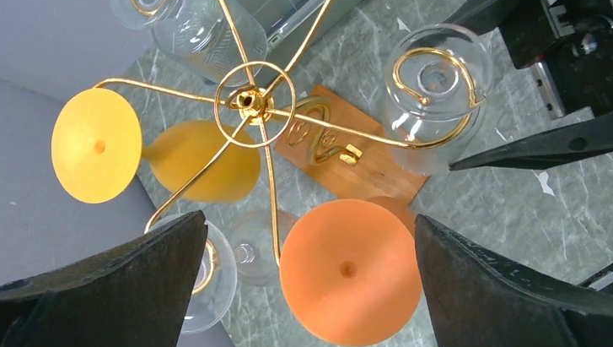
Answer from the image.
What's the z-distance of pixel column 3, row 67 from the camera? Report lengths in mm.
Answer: 580
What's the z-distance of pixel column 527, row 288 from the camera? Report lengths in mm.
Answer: 73
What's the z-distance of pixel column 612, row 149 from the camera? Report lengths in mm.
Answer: 196
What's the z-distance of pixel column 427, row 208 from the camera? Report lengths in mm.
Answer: 498
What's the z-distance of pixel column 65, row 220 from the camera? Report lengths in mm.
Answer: 509
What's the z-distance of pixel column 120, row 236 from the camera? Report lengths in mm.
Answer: 566
